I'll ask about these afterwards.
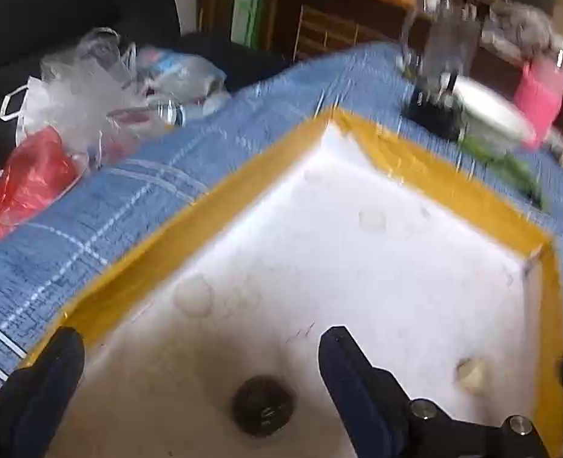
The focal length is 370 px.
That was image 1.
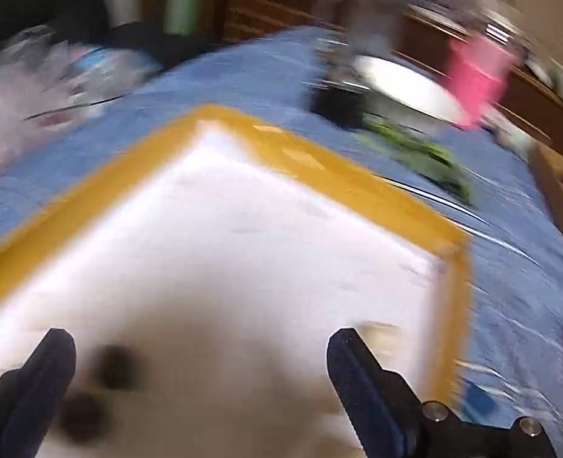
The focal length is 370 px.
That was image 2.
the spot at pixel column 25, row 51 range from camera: 64 cm
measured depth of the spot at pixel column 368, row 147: 34 cm
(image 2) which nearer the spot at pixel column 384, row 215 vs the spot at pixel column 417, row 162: the spot at pixel column 384, row 215
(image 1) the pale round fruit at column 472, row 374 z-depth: 19 cm
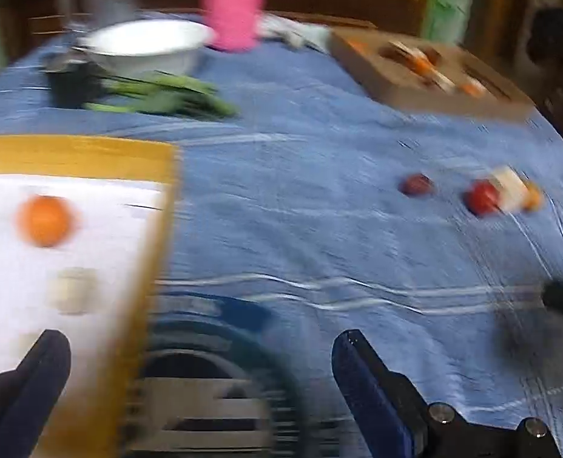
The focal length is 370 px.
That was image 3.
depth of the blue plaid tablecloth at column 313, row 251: 24 cm
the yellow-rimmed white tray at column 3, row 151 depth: 23 cm
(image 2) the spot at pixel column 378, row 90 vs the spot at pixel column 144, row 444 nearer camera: the spot at pixel column 144, row 444
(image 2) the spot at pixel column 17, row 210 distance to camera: 20 cm
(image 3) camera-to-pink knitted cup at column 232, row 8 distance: 44 cm
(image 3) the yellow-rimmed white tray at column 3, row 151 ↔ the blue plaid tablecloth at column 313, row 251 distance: 25 cm
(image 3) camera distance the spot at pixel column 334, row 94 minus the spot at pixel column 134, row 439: 26 cm
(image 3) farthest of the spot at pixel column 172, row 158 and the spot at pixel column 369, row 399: the spot at pixel column 172, row 158
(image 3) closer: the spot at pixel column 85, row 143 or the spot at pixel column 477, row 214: the spot at pixel column 85, row 143
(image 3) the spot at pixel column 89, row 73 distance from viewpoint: 32 cm
